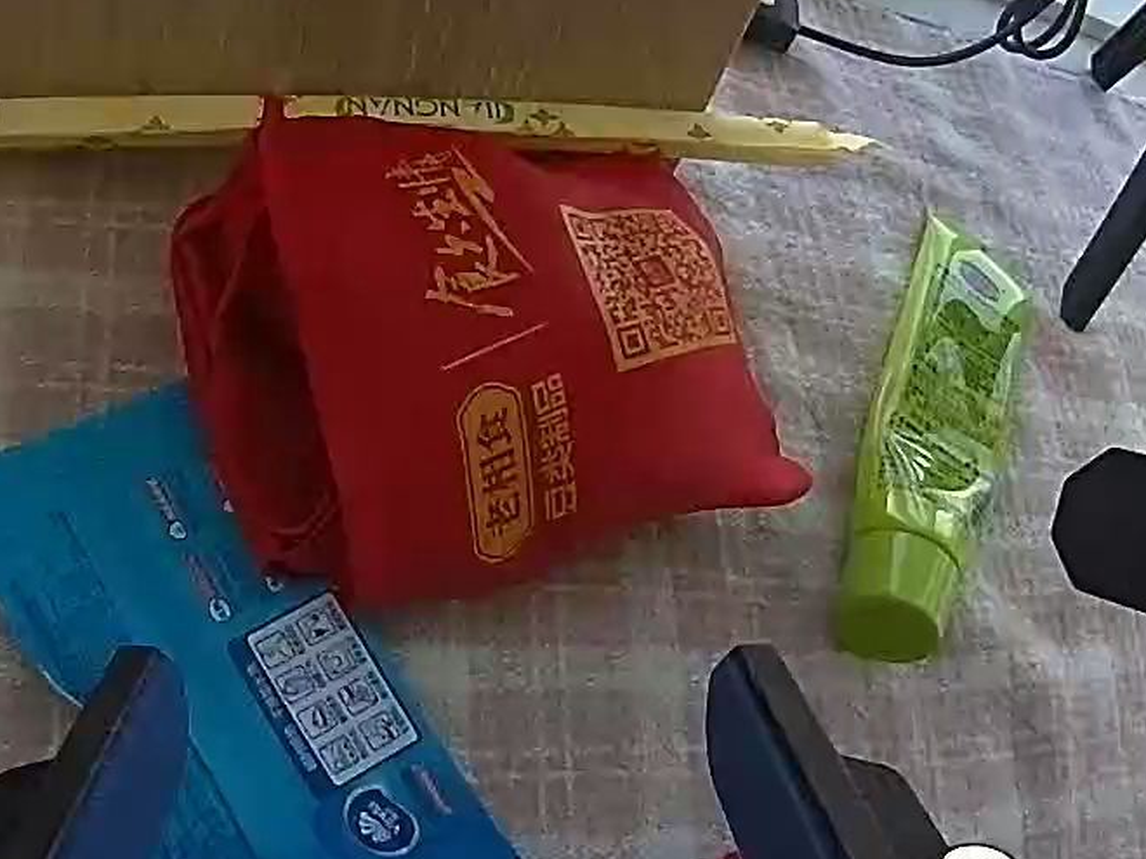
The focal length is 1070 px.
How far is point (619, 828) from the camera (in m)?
0.203
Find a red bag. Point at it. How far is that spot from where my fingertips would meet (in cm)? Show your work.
Where the fingertips would meet: at (447, 661), depth ≈ 13.1 cm
Red bag: at (461, 361), depth ≈ 19.4 cm
Ahead = object depth - fingertip depth = 19.4 - 13.1 = 6.3 cm
Right of the fingertips ≈ 0.2 cm
Down from the fingertips ≈ -3.9 cm
Total distance = √(ahead² + right² + down²) = √(6.3² + 0.2² + (-3.9)²) = 7.4 cm
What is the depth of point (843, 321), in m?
0.278
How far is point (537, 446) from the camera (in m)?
0.196
